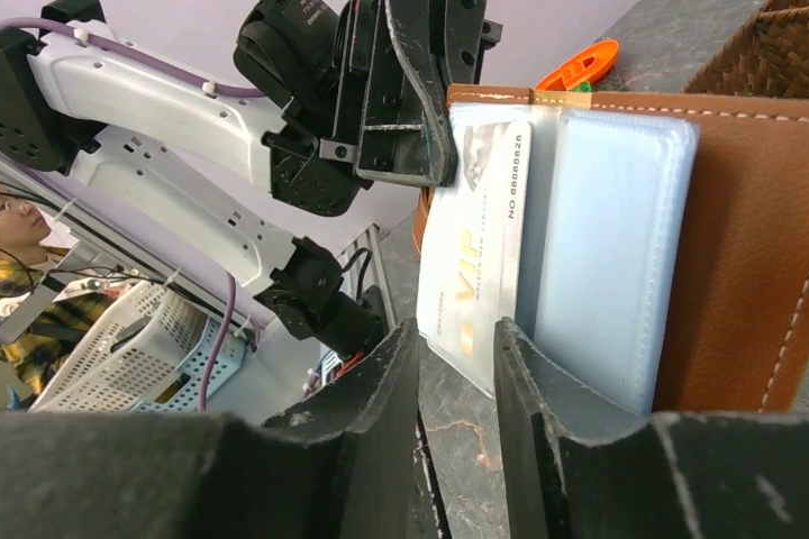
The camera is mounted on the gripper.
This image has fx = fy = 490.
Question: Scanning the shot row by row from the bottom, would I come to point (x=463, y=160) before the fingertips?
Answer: no

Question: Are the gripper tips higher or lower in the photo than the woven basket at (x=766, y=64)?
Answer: lower

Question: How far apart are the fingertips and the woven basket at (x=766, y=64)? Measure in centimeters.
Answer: 38.0cm

